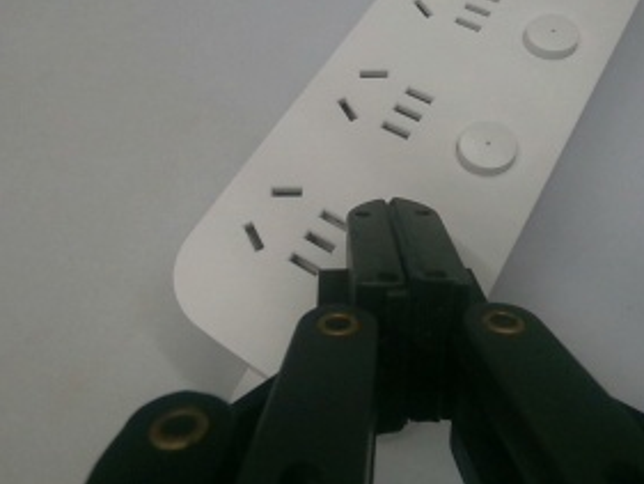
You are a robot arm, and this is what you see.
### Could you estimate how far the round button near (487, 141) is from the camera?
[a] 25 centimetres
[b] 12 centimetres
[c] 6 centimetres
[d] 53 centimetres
b

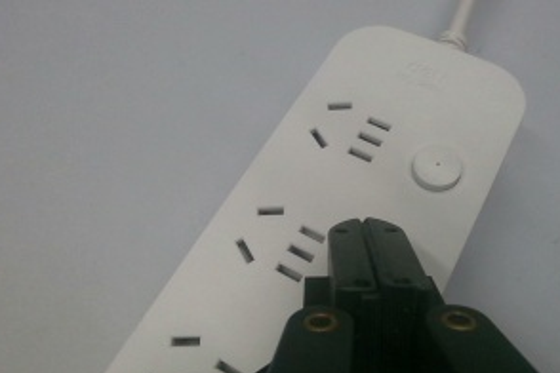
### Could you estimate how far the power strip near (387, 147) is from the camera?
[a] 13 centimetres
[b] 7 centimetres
a

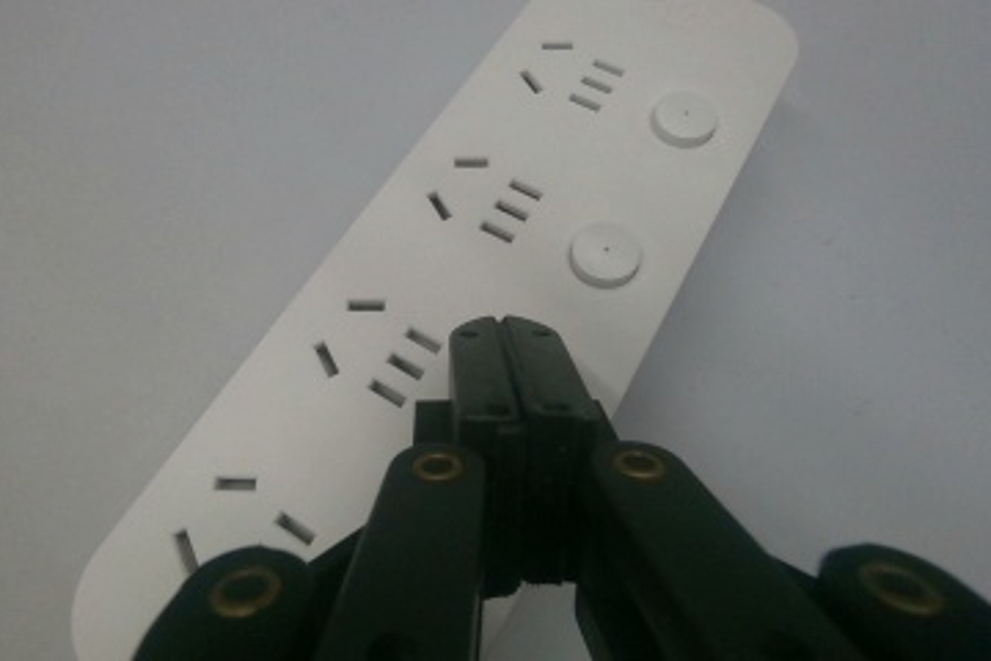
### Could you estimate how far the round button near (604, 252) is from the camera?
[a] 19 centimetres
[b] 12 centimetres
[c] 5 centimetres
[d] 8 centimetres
b

